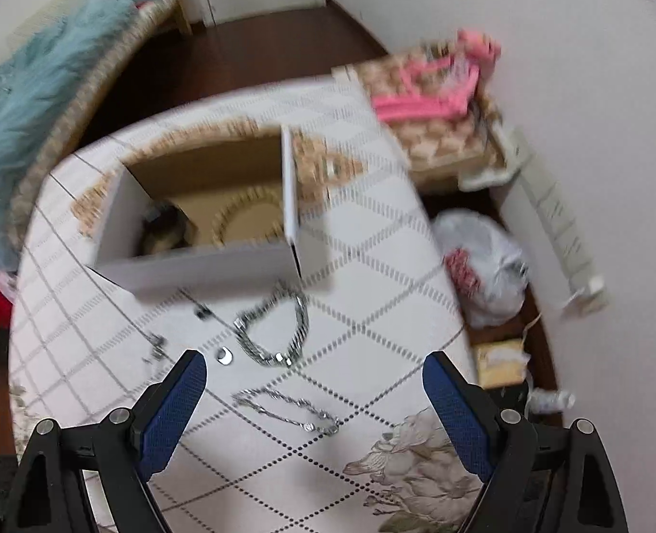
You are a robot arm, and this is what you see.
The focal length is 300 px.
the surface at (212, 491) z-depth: 18.3 cm
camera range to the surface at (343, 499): 18.3 cm
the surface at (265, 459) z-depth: 19.8 cm
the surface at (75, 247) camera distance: 28.1 cm
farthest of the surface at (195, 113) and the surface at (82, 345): the surface at (195, 113)
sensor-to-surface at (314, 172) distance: 31.0 cm
